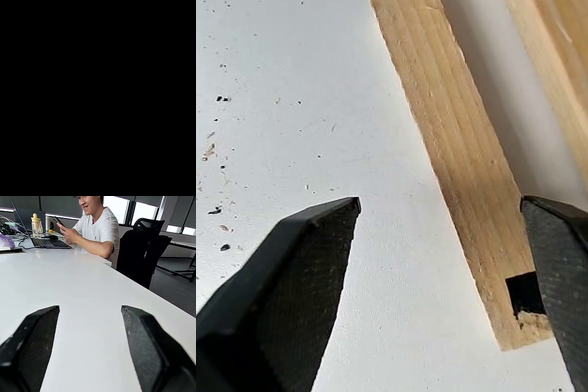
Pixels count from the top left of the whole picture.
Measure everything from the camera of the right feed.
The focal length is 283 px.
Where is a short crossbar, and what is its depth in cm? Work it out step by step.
Location: (451, 149)
Endpoints: (435, 172), (501, 148)
Apparent span = sqrt((501 - 435)^2 + (172 - 148)^2) = 70 px
Real span: about 2.8 cm
Depth = focal length * real span / apparent span = 283 * 2.8 / 70 = 11.3 cm
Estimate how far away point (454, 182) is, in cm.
11.4
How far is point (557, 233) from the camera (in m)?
0.074
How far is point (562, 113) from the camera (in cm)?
11.6
